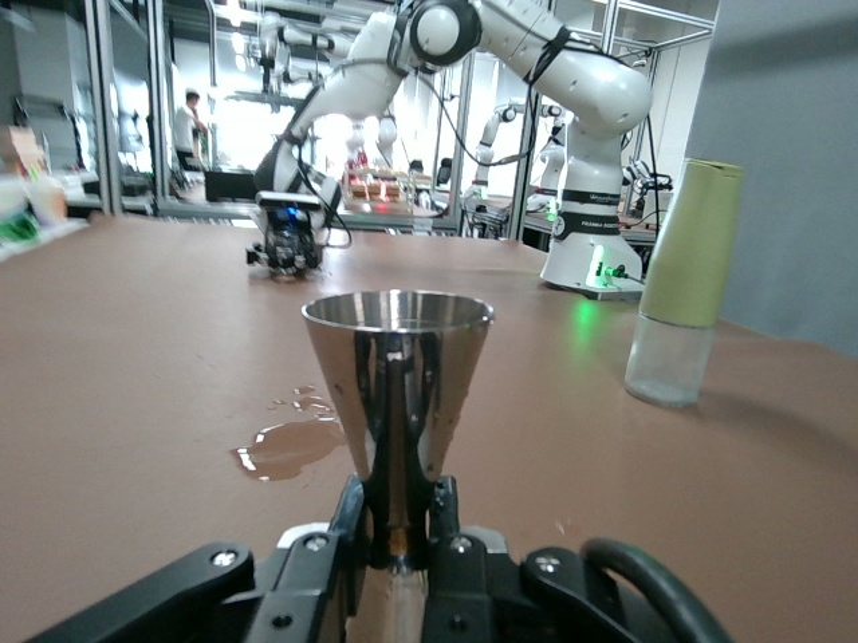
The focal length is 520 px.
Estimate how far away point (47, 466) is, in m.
0.33
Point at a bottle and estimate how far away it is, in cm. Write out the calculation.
Location: (689, 264)
Edges: (659, 403), (711, 161)
Size in the image = √((711 − 659)² + (403 − 161)²) = 248 px
True size ≈ 23.2 cm
Depth = focal length × true size ÷ size in the image = 520 × 23.2 ÷ 248 = 48.6 cm
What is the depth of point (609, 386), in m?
0.55
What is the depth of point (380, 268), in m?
1.04
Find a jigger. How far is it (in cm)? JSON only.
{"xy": [397, 351], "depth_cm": 11.5}
